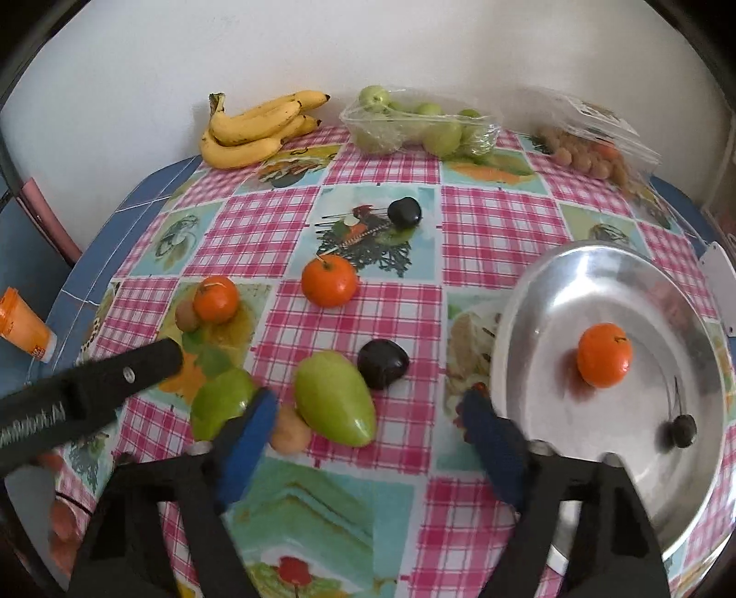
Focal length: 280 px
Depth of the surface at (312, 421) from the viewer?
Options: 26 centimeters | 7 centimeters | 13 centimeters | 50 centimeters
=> 13 centimeters
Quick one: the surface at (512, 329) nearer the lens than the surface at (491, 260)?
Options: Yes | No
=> Yes
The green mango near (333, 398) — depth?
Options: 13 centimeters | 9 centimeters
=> 13 centimeters
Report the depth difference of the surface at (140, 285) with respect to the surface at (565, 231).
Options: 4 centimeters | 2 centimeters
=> 4 centimeters
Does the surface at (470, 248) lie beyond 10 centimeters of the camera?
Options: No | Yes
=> Yes
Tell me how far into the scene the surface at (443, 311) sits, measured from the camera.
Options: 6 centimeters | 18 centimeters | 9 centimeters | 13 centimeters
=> 18 centimeters
